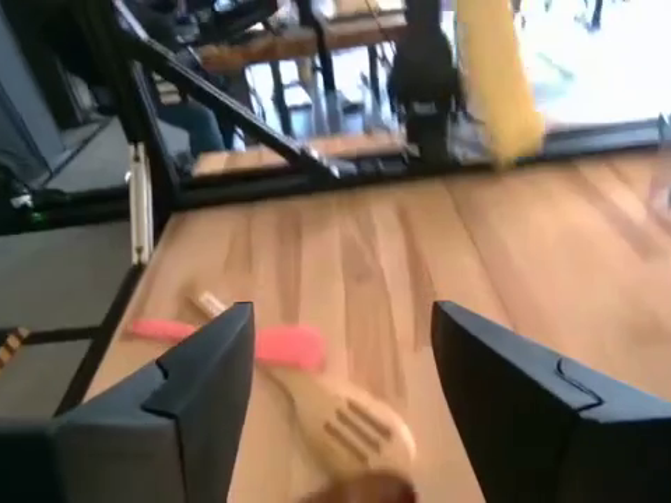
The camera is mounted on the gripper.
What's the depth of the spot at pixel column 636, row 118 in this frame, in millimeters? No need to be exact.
635 millimeters, roughly.

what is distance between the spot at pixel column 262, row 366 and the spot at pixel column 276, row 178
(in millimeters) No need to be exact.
My estimate is 319 millimeters.

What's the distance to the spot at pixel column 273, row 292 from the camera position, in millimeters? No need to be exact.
Its depth is about 463 millimeters.

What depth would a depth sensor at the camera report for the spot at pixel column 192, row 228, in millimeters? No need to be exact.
Approximately 585 millimeters.

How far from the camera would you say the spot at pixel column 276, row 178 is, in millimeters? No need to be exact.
I'd say 631 millimeters.

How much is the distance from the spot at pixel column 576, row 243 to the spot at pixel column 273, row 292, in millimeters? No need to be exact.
Estimated: 310 millimeters.

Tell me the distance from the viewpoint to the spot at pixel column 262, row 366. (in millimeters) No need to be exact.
It's roughly 384 millimeters from the lens.

